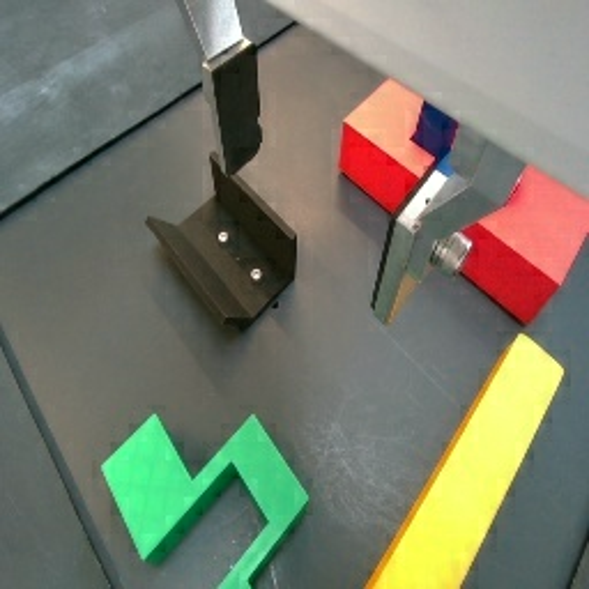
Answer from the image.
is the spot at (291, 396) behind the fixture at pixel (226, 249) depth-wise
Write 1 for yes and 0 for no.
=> 0
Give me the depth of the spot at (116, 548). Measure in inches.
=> The camera is 10.1 in from the spot at (116, 548).
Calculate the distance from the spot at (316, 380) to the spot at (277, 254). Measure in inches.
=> Just about 3.9 in.
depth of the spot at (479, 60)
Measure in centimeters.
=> About 5.7 cm from the camera.
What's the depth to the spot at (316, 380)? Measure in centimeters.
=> The depth is 31.3 cm.
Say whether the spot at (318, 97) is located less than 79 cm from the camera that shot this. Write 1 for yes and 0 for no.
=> 1
